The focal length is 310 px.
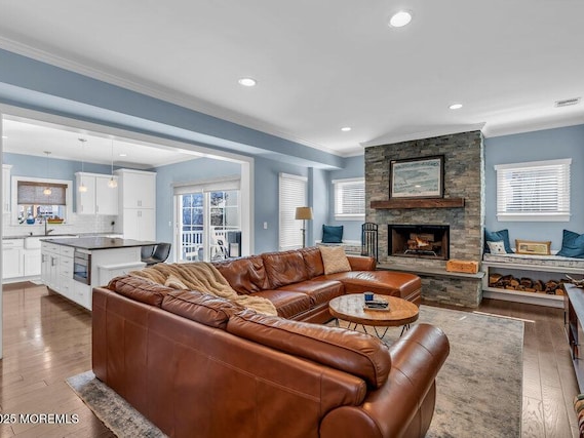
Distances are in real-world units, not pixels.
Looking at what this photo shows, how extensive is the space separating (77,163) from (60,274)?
3702mm

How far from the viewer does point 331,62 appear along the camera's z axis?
9.48ft

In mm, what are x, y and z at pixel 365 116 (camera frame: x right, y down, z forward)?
(1060, -1465, 4428)

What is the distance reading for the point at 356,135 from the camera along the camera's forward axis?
18.0ft

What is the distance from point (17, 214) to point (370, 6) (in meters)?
8.07

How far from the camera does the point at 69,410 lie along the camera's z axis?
216 centimetres

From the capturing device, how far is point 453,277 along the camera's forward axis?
15.2 feet

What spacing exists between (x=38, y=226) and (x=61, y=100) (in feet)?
18.1

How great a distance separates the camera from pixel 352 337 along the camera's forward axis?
3.93ft

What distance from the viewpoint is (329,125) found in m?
4.89

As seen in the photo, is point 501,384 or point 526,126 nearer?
point 501,384

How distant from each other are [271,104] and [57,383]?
3.47m

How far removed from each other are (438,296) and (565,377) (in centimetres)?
239

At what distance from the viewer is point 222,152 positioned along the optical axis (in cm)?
494

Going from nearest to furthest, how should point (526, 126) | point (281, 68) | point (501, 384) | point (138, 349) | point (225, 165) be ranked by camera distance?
point (138, 349) < point (501, 384) < point (281, 68) < point (526, 126) < point (225, 165)

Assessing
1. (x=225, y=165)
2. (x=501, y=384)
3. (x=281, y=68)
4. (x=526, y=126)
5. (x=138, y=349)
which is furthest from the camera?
(x=225, y=165)

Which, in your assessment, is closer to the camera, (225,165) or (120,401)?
(120,401)

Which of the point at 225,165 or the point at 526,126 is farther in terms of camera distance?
the point at 225,165

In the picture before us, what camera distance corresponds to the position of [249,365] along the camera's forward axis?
4.26ft

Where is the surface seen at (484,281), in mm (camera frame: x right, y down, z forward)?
(3098, 1002, 4891)

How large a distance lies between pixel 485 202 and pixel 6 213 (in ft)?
30.4

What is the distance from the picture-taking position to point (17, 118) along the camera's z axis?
3.11m

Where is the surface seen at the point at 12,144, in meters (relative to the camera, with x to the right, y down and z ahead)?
(-5.27, -1.42, 6.19)
